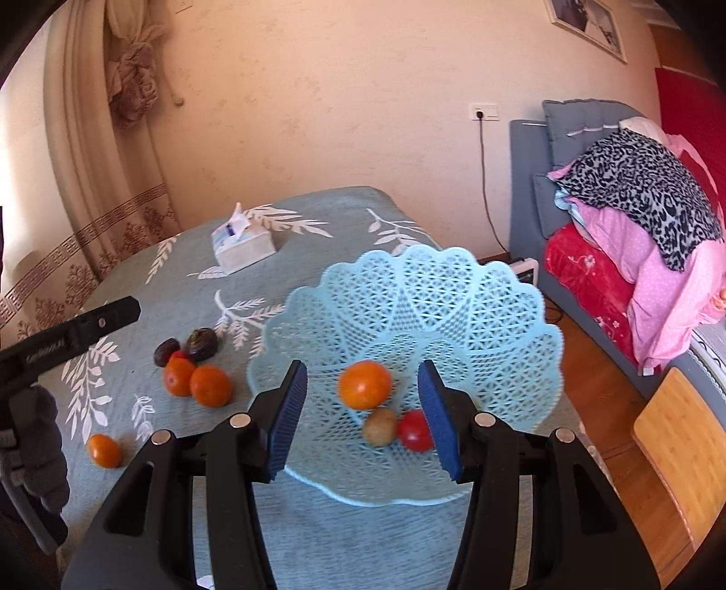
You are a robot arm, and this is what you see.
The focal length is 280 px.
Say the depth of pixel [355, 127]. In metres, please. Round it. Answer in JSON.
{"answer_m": 1.04}
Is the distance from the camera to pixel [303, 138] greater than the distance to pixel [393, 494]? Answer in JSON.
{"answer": true}
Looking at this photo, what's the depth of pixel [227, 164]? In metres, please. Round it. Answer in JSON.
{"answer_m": 1.01}
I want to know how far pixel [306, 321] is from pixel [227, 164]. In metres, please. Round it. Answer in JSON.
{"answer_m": 1.10}
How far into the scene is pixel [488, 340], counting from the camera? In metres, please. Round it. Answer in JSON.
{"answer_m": 0.21}
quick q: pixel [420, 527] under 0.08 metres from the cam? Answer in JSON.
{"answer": false}
